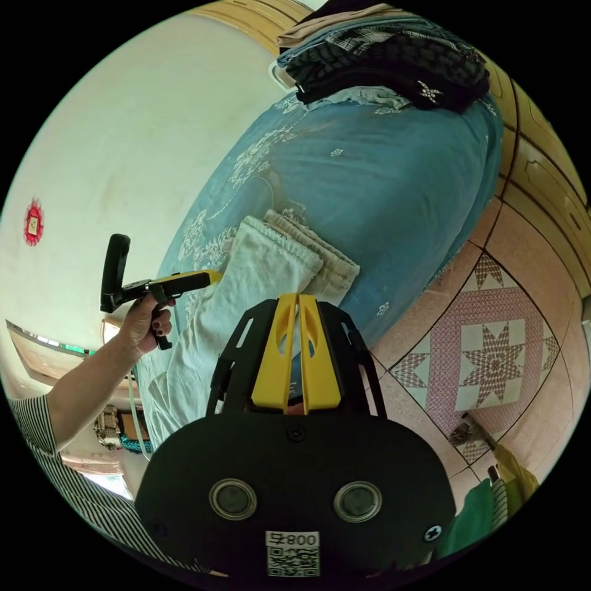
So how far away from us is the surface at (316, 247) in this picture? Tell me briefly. Somewhere near 250 millimeters.
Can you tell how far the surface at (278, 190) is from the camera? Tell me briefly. 365 millimeters or so.
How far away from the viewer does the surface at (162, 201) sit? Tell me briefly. 761 millimeters.
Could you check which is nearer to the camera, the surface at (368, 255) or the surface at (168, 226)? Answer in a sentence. That's the surface at (368, 255).
